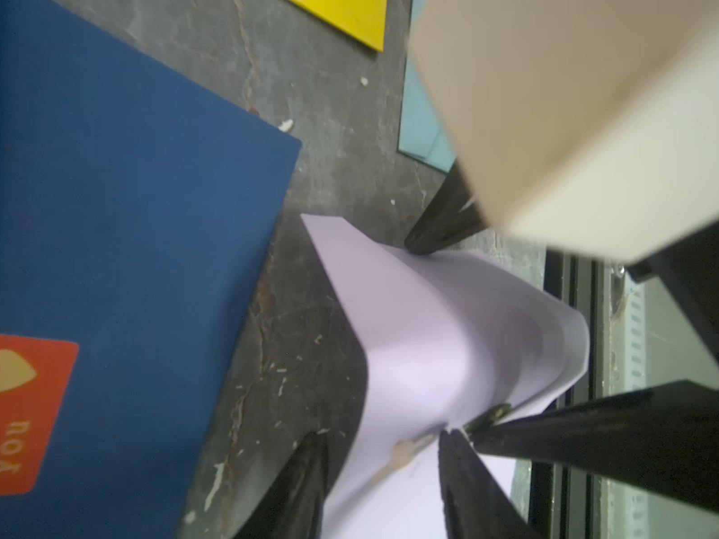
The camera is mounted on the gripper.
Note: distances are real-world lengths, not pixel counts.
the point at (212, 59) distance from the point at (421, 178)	10.2 cm
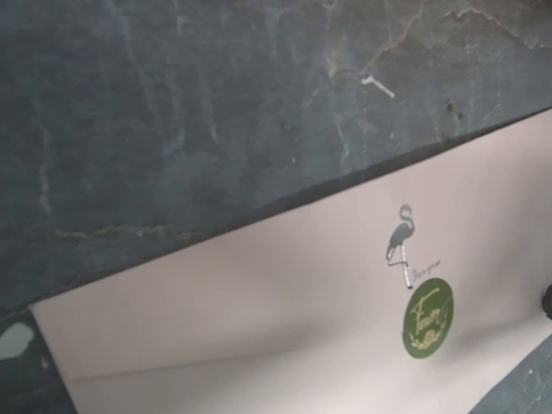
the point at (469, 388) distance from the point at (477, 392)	0.8 cm
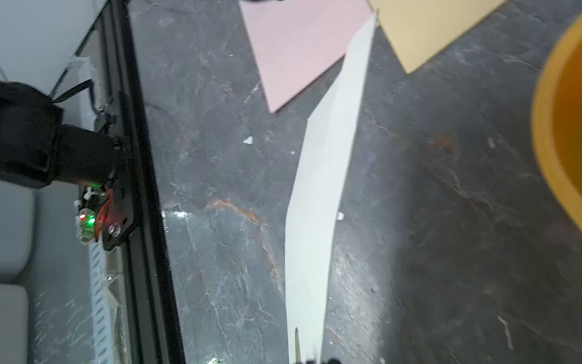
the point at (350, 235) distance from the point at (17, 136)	33.6 cm
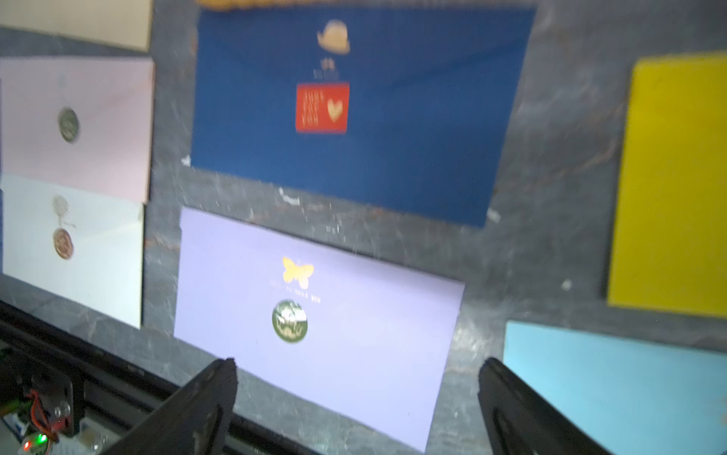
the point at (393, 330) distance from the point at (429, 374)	3.3 cm
